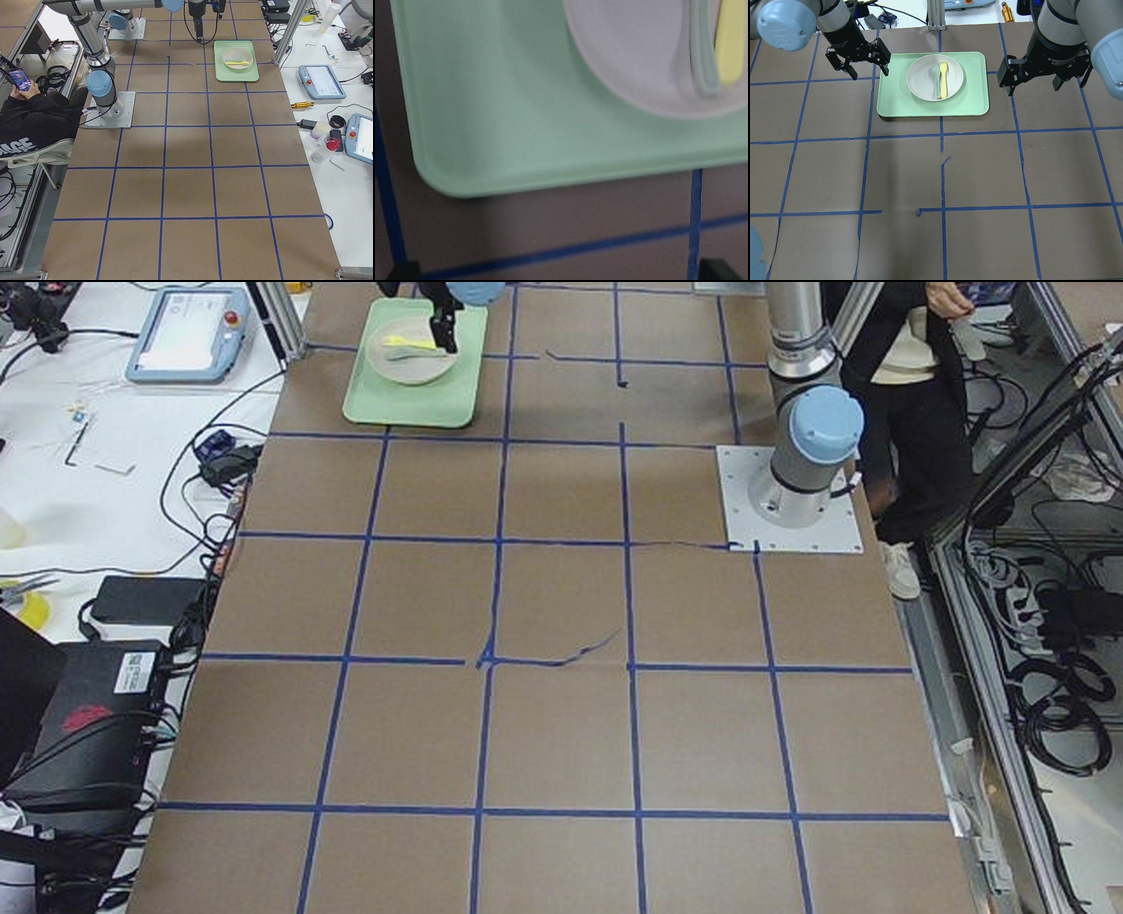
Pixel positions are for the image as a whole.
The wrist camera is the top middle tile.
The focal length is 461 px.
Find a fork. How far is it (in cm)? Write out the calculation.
Location: (732, 17)
Edges: (721, 5), (746, 7)
Apparent size = √((746 − 721)² + (7 − 5)²) = 25 px
Real size ≈ 1.7 cm
Distance = focal length × real size ÷ apparent size = 461 × 1.7 ÷ 25 = 31.3 cm
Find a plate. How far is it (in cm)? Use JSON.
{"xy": [626, 17], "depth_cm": 29.3}
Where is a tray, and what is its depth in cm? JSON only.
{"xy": [487, 76], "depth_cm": 28.5}
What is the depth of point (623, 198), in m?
0.338
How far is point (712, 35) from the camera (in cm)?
31.1
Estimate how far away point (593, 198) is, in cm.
33.2
